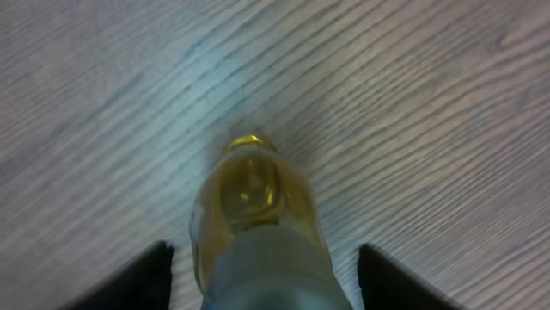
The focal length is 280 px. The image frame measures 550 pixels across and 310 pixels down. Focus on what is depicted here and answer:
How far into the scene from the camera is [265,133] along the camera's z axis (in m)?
0.207

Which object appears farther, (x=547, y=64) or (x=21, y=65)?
(x=547, y=64)

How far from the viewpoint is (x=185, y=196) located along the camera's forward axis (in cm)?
20.5

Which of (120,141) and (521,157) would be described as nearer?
(120,141)

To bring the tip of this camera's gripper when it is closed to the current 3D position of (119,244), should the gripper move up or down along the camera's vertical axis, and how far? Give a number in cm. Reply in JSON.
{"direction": "down", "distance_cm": 3.2}

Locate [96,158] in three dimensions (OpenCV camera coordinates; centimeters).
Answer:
(-12.4, 0.3, 19.5)

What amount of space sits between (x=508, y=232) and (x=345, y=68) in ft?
0.655

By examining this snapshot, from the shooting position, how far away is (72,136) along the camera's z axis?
0.630 feet

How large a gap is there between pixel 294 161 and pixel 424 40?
0.446 ft

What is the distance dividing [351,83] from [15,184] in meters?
0.249

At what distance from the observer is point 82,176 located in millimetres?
196

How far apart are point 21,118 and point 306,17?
210mm

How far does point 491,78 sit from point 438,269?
0.162 meters

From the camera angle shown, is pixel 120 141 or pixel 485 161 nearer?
pixel 120 141

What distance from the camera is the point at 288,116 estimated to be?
207 mm

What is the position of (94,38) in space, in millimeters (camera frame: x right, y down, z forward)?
(-121, -78, 187)

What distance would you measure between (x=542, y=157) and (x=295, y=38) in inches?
9.04

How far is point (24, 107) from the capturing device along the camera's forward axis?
0.613 ft

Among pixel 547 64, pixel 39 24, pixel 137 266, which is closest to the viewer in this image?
pixel 137 266

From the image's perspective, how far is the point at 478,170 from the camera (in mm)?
227

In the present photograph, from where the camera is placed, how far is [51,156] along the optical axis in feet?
0.630

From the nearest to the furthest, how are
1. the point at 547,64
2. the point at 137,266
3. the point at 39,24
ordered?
the point at 137,266, the point at 39,24, the point at 547,64

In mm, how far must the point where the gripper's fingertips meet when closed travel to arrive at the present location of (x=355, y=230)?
146

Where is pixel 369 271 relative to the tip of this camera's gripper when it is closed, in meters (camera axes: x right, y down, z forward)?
(0.029, 0.000, -0.012)

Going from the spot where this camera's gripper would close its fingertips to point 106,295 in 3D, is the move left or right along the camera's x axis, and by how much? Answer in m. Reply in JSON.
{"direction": "left", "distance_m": 0.036}

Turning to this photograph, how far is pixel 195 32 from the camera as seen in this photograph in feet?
0.636

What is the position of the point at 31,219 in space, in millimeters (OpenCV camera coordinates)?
(-171, 46, 195)
